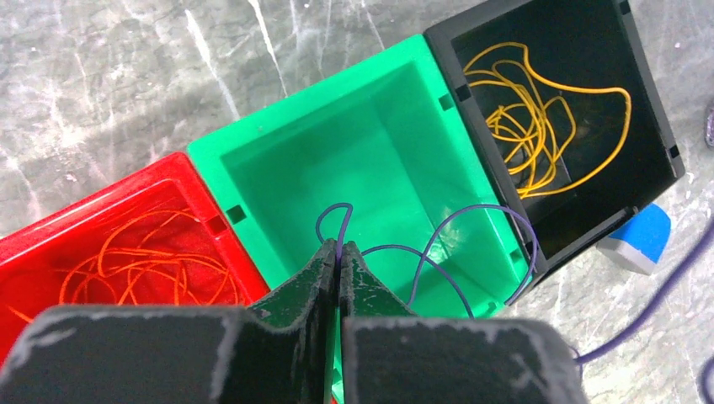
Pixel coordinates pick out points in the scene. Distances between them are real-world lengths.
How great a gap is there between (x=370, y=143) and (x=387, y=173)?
0.079 ft

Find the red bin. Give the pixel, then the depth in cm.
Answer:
[93,206], 14.3 cm

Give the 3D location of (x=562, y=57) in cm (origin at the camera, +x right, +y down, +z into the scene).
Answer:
(13.5, -9.6, 23.5)

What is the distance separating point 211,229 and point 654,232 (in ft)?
1.08

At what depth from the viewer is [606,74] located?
0.712ft

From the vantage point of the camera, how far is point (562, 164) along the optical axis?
285 millimetres

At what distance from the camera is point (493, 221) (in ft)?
0.61

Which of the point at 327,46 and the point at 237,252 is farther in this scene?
the point at 327,46

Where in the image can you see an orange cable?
(143, 269)

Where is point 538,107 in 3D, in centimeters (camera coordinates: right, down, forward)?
(13.8, -7.3, 27.3)

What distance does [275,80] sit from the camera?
0.763 ft

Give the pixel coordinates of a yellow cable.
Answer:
(539, 126)

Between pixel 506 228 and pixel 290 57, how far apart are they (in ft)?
0.55

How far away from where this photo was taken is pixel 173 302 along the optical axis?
22.3 cm

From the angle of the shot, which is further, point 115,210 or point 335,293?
point 115,210

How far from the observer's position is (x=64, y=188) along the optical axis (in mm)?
209

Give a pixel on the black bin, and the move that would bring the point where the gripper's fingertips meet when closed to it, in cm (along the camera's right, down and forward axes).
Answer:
(547, 25), offset (12.8, -13.1, 7.9)

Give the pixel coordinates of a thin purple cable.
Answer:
(485, 205)

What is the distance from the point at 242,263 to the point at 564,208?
248 mm

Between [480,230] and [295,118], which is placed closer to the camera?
[295,118]

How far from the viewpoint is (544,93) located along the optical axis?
0.27m

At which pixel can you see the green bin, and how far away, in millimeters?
(396,151), 251 millimeters

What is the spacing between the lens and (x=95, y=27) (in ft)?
0.68
